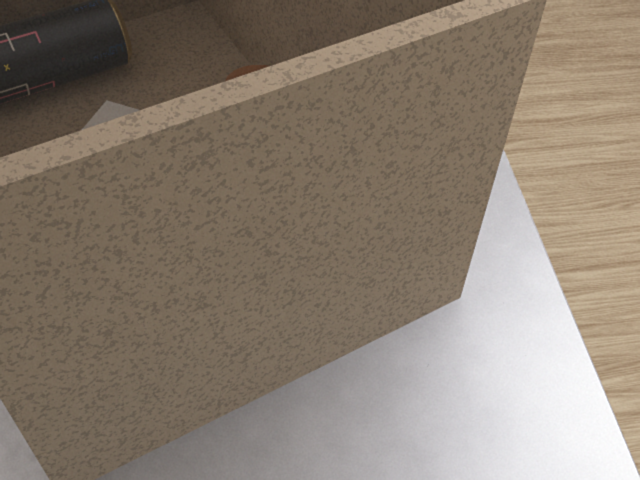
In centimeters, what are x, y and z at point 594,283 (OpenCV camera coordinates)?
(44.8, 7.1, 128.3)

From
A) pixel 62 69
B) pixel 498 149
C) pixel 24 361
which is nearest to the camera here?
pixel 24 361

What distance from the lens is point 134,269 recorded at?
0.313 metres

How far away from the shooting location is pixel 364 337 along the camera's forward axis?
0.465 metres

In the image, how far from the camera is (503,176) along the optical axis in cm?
56.6

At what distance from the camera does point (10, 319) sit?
0.970 feet

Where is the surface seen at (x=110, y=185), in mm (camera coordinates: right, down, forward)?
(-73, -19, 274)

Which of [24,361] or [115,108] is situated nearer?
[24,361]

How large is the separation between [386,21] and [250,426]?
0.234 metres

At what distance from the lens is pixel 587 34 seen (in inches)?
67.34

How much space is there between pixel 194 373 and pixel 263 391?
64 millimetres

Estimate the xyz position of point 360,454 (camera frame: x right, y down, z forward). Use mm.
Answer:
(22, 117, 429)

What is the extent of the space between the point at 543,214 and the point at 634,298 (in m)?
0.211

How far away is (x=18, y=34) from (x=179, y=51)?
12.7 centimetres

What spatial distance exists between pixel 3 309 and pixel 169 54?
391mm

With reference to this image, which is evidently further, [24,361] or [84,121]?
[84,121]

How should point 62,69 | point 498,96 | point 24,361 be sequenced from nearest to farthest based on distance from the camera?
point 24,361 < point 498,96 < point 62,69

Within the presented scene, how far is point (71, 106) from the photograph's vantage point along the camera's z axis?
596 millimetres

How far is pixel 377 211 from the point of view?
376 millimetres

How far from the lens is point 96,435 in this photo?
1.266ft

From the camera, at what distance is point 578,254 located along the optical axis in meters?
1.320

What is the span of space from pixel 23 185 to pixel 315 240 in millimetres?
146

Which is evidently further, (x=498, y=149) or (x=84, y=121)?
(x=84, y=121)
